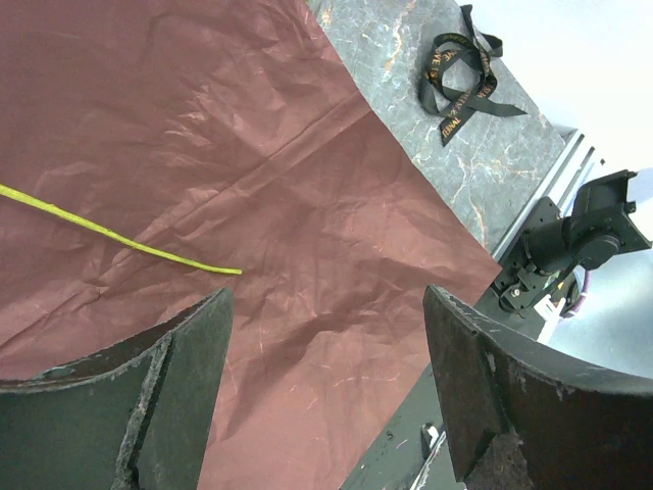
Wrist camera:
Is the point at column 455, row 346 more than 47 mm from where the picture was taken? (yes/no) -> yes
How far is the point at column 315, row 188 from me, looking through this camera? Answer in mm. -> 419
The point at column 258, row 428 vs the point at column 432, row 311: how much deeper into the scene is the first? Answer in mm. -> 191
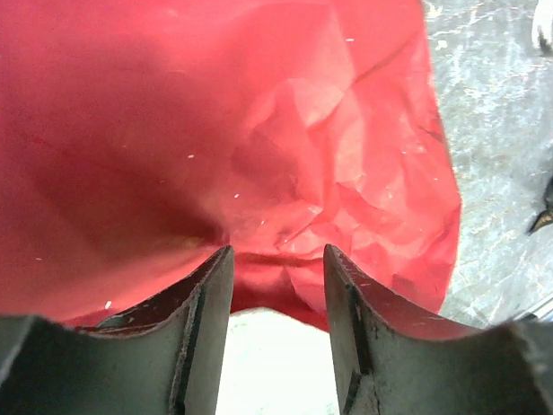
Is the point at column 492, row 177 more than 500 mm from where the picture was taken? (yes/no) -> no
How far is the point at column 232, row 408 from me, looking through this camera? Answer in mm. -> 247
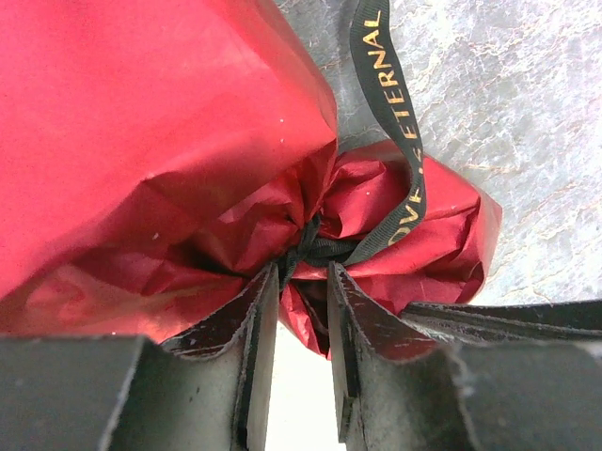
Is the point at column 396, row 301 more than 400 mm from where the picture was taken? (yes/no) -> no
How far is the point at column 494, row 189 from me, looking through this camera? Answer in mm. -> 238
